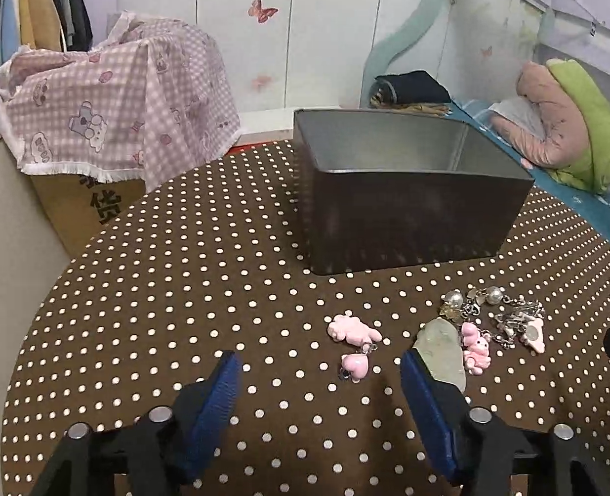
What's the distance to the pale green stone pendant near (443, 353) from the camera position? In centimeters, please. 13.3 cm
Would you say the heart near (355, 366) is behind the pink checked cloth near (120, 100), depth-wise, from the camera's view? no
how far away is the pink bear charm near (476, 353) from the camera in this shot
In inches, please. 5.3 in
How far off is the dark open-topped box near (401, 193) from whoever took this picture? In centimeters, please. 14.6 cm
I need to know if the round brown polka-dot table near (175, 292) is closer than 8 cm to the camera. no
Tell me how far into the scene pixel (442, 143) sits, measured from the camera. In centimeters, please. 23.0 cm
